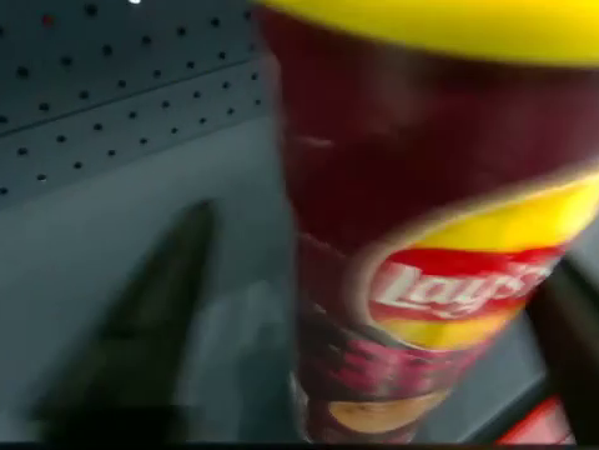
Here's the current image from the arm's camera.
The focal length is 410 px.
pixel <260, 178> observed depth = 32cm
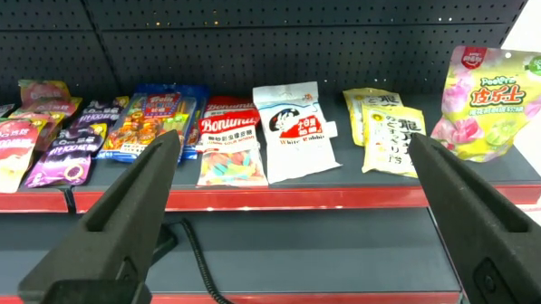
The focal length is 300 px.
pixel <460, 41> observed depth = 64cm
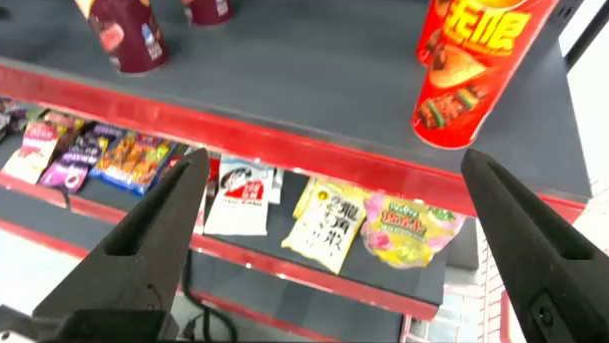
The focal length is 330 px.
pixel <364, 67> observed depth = 39cm
